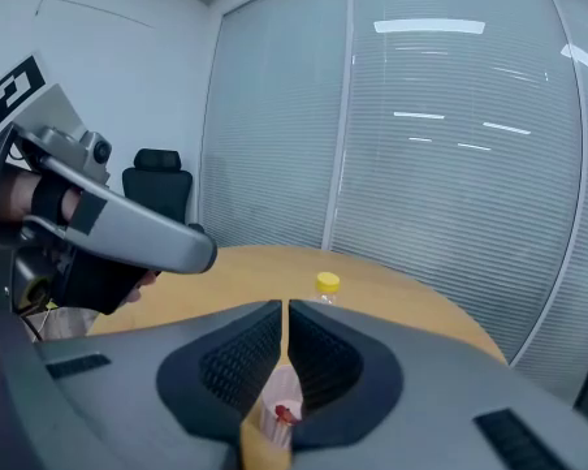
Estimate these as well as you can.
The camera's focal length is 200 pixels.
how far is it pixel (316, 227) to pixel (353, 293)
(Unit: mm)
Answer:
about 445mm
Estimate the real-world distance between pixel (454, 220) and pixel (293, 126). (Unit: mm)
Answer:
about 877mm
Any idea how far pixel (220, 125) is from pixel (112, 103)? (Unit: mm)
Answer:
about 816mm
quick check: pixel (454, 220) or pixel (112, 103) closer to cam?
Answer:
pixel (454, 220)
